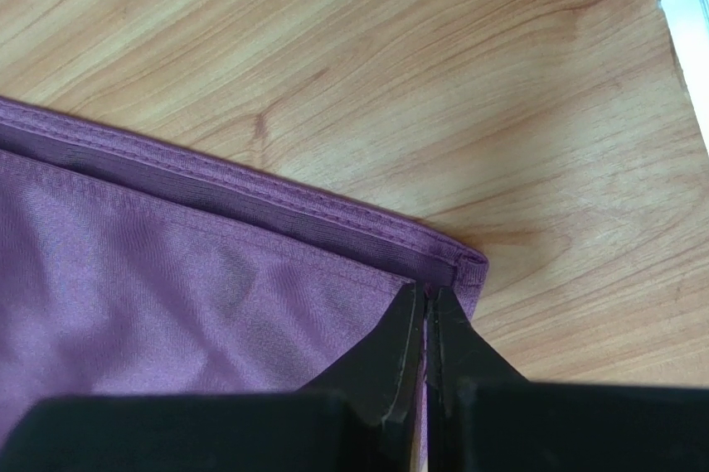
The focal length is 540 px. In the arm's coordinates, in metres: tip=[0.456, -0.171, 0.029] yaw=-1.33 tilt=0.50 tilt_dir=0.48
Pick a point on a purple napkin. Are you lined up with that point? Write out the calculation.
Purple napkin: pixel (123, 267)
Spot straight below the gripper: (426, 281)
Gap right in the picture ≈ -0.098 m
Gap up in the picture ≈ -0.001 m
Picture right, in the arm's axes = (cos(yaw), sin(yaw)) = (cos(-1.33), sin(-1.33)) = (0.238, -0.971)
Picture up, in the arm's axes = (-sin(yaw), cos(yaw)) = (0.971, 0.238)
Move = gap right · picture right + gap up · picture up = -0.098 · (0.238, -0.971) + (-0.001) · (0.971, 0.238) = (-0.024, 0.095) m
New position = tip + move = (0.456, -0.171) + (-0.024, 0.095) = (0.432, -0.076) m
Distance to move = √((-0.024)² + 0.095²) = 0.098 m
Lined up (within 0.02 m)? 0.098 ≥ 0.02, so no
